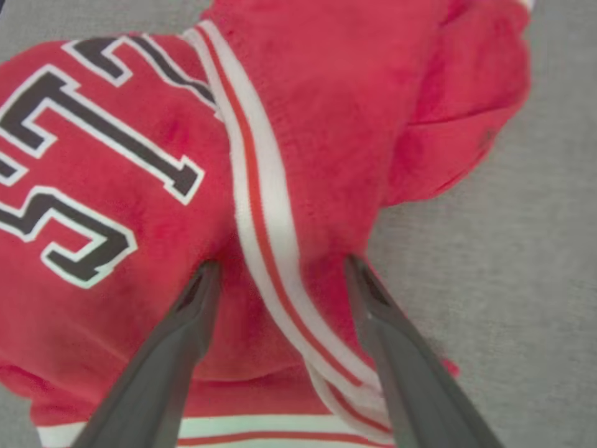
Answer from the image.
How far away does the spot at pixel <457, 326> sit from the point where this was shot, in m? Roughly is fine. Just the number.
0.14

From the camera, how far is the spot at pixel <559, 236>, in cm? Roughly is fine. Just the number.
14

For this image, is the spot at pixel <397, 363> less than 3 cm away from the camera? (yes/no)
no

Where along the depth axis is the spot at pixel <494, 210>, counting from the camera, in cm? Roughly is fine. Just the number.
15

